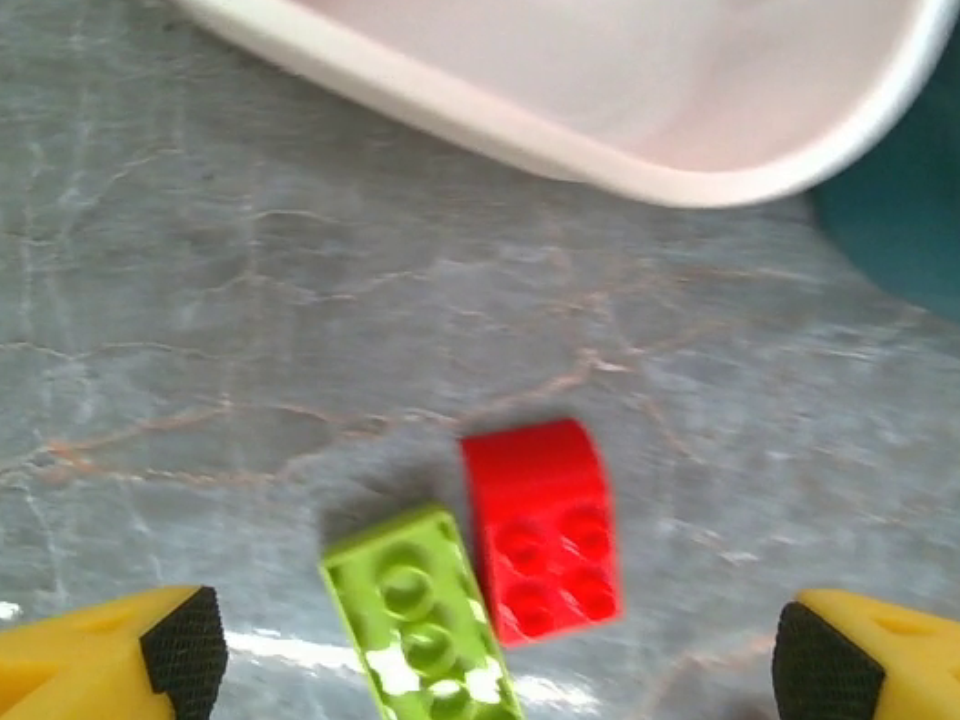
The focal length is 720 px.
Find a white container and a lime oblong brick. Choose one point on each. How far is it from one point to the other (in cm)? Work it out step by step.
White container: at (684, 62), depth: about 17.8 cm
Lime oblong brick: at (399, 582), depth: about 17.0 cm
Offset across the image: about 14.5 cm
Depth offset = 17.8 - 17.0 = 0.8 cm
Straight-line distance = sqrt(offset across the image^2 + depth offset^2) = sqrt(14.5^2 + 0.8^2) = 14.5 cm
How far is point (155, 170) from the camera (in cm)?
15.4
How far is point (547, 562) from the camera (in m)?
0.169
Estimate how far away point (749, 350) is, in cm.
19.9
